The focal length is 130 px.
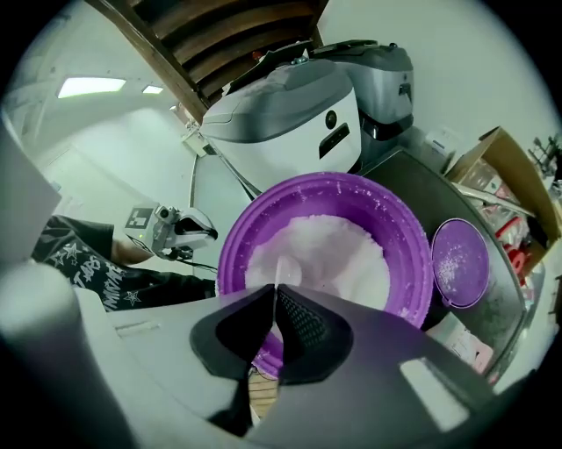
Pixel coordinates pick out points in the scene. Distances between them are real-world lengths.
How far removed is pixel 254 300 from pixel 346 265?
0.365 feet

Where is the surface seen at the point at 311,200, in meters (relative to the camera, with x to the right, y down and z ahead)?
(0.036, -0.023, 0.145)

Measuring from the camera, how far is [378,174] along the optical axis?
25.8 cm

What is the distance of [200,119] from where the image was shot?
0.943 m

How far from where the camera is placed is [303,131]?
29.2 cm

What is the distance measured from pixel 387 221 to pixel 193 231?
0.312m

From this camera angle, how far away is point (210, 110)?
0.368 meters

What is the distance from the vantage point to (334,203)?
140 millimetres

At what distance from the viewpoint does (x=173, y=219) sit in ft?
0.765

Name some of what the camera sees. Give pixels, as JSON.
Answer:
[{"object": "white scoop", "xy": [285, 271]}]

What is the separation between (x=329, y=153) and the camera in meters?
0.380

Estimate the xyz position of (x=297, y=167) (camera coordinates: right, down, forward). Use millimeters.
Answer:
(51, -154, 358)

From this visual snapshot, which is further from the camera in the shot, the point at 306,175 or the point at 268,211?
the point at 268,211

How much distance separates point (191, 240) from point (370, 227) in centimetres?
27.2

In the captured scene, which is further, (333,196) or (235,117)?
(235,117)

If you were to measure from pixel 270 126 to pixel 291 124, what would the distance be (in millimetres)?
50

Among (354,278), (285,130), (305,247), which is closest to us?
(354,278)

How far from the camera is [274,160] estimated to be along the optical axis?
33.4cm
